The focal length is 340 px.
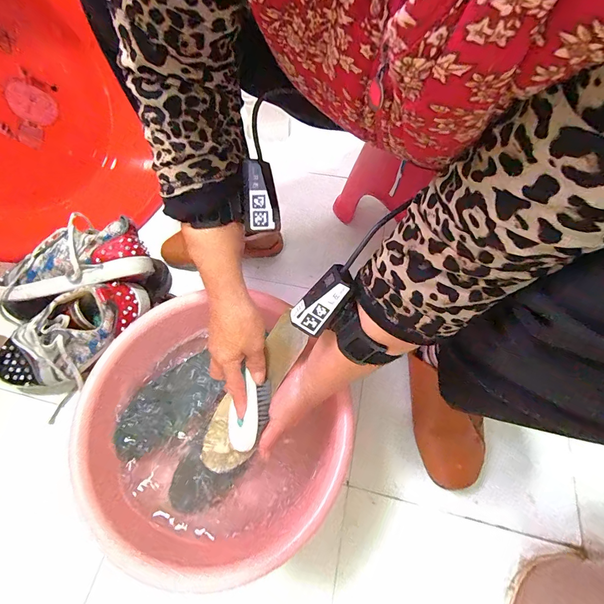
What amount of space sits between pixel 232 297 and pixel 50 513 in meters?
0.500

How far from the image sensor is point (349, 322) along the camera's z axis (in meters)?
0.322

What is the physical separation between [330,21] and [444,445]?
1.633 ft

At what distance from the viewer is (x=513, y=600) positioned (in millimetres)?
443

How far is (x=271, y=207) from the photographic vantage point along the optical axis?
0.326m

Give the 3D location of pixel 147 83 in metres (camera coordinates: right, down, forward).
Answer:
(-0.127, -0.179, 0.267)

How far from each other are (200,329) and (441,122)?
0.454 meters

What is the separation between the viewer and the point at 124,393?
0.477m

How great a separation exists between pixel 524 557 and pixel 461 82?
1.885 feet

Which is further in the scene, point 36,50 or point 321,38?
point 36,50

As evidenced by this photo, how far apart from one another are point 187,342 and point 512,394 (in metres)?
0.431

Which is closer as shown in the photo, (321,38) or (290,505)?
(321,38)

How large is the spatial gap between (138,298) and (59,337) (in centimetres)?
11.7

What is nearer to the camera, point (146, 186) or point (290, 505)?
point (290, 505)

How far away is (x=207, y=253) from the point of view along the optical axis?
32.8cm

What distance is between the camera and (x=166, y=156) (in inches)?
11.41

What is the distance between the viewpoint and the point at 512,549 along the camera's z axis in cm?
47.0

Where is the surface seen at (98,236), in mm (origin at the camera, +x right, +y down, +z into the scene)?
(-283, -91, 456)

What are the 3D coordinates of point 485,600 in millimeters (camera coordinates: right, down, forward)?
(229, 373, 449)

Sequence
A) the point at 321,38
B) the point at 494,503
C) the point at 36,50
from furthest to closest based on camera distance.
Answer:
the point at 36,50 → the point at 494,503 → the point at 321,38

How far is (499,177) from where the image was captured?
177 millimetres

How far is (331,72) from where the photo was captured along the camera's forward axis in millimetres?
210

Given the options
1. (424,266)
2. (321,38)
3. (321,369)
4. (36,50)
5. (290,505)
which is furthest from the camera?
(36,50)
